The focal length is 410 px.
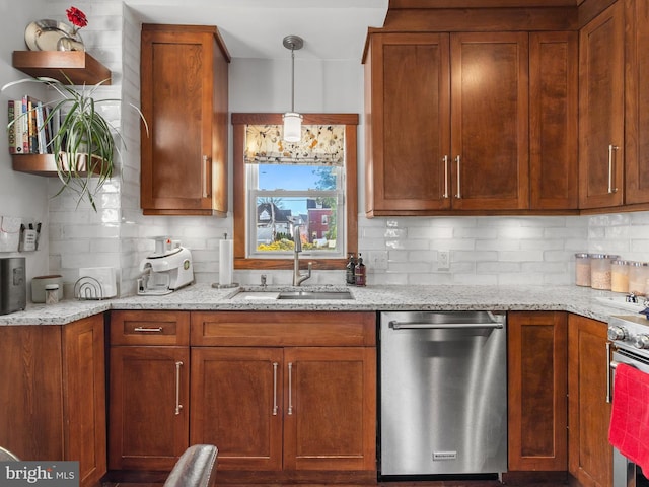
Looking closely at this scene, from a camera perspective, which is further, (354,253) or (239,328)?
(354,253)

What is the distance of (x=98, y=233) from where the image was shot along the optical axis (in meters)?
2.36

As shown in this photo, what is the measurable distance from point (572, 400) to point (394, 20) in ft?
7.85

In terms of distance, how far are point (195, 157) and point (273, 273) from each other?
0.97 meters

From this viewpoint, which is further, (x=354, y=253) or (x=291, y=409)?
(x=354, y=253)

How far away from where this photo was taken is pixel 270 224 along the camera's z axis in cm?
304

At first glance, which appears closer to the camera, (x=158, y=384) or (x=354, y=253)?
(x=158, y=384)

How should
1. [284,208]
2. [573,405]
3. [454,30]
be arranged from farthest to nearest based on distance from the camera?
[284,208], [454,30], [573,405]

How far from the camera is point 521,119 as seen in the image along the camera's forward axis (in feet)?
8.25

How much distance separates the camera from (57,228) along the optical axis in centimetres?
237

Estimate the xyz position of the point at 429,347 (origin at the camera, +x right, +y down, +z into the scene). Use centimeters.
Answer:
(56, 55, 216)

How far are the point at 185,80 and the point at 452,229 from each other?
80.6 inches

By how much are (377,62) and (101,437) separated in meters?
2.63

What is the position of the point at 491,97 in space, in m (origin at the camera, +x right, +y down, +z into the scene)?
(1.04, -0.90, 2.52)

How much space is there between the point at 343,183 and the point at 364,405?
1.56 meters

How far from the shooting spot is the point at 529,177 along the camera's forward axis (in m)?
2.52

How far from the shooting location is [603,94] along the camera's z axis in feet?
7.61

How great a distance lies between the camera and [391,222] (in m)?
2.93

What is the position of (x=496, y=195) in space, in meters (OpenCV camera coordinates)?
(1.07, -0.30, 2.53)

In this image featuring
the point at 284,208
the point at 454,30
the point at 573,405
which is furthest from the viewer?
the point at 284,208

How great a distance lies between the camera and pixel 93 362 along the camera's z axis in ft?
6.74

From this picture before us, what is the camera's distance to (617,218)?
8.67 ft

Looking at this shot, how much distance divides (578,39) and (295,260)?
2.27 meters
